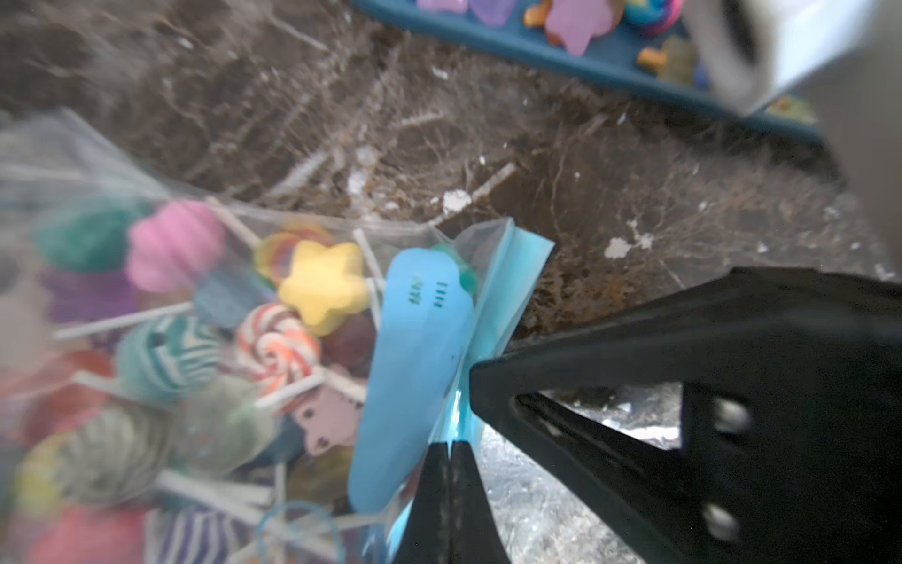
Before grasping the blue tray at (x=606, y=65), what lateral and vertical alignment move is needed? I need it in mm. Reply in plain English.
To aim the arm at the blue tray, jog it 49 mm to the right and 100 mm up.
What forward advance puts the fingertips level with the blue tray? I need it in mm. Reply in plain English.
Moving straight along its axis, the tool tip reaches the level of the blue tray after 53 mm.
